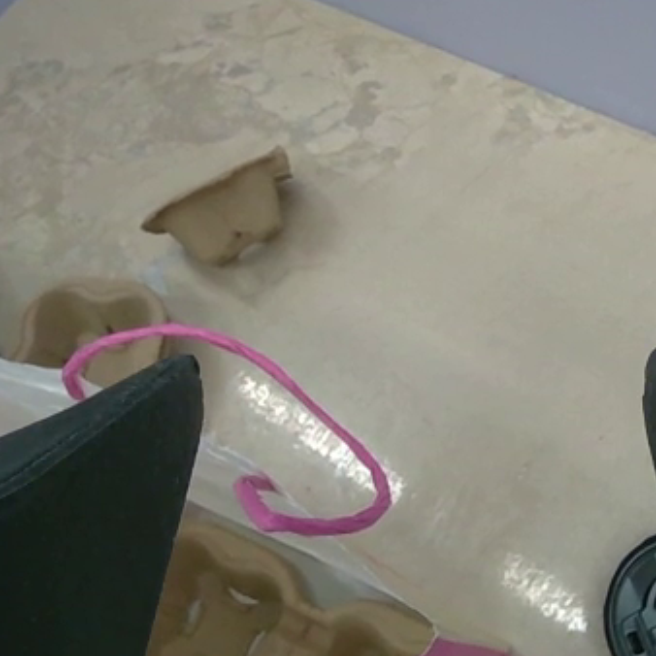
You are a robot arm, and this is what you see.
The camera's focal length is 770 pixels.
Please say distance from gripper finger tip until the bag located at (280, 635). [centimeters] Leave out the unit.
33.7

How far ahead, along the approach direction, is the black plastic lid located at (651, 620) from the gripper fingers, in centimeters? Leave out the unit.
3.7

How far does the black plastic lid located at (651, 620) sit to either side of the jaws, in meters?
0.122 to the right

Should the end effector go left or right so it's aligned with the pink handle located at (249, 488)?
left

